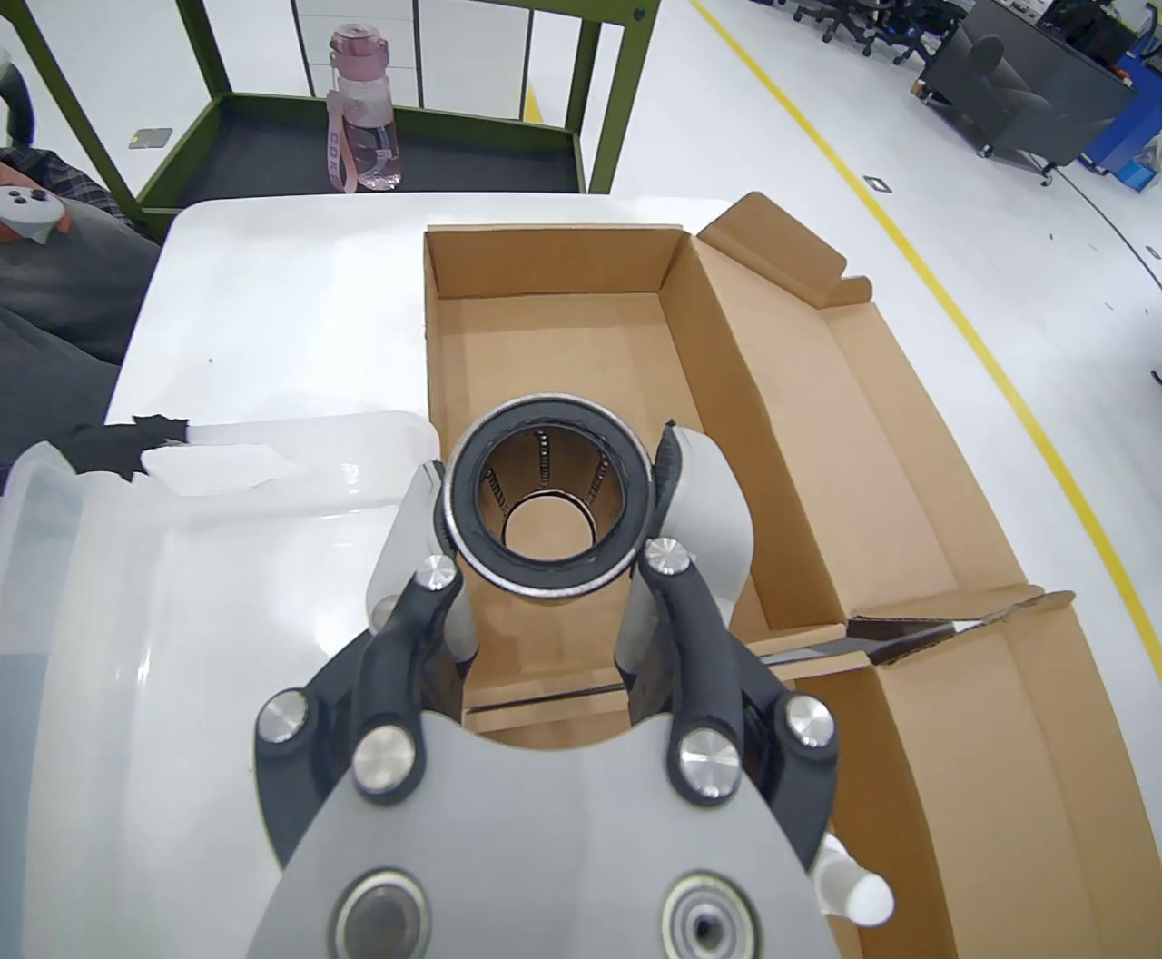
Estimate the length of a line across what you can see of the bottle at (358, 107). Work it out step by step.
Physical span: about 9.2 cm
Edge pixels: (328, 109), (392, 105)
Span in pixels = sqrt((392 - 328)^2 + (109 - 105)^2) = 64 px
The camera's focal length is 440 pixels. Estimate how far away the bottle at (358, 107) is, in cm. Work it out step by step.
Distance from the camera = focal length * physical span / span in pixels = 440 * 9.2 / 64 = 63.2 cm
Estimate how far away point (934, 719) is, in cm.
22.2
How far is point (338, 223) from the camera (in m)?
0.406
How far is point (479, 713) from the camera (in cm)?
19.1
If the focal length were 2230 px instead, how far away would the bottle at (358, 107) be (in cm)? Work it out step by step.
Distance from the camera = focal length * physical span / span in pixels = 2230 * 9.2 / 64 = 320.6 cm
